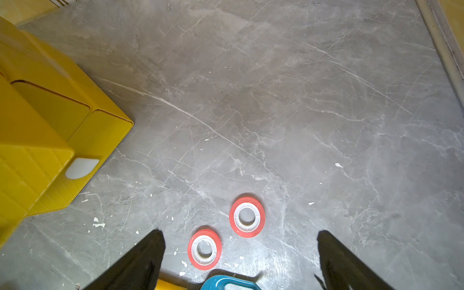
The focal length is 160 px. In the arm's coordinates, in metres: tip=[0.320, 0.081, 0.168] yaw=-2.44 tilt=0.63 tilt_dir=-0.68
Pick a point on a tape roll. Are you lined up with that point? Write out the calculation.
Tape roll: pixel (247, 231)
Going straight down, the gripper lands at: (251, 198)
Offset right in the picture ≈ -0.006 m
Offset up in the picture ≈ -0.043 m
Picture right, in the arm's axes = (cos(yaw), sin(yaw)) = (cos(-2.44), sin(-2.44)) = (-0.764, -0.645)
Picture up, in the arm's axes = (-sin(yaw), cos(yaw)) = (0.645, -0.764)
Move = offset right × picture right + offset up × picture up = -0.006 × (-0.764, -0.645) + (-0.043) × (0.645, -0.764) = (-0.023, 0.037) m
Goal = tip + move = (0.320, 0.081) + (-0.023, 0.037) = (0.297, 0.118) m
Length of the move = √((-0.023)² + 0.037²) = 0.044 m
Lined up (within 0.02 m)? 0.044 ≥ 0.02, so no
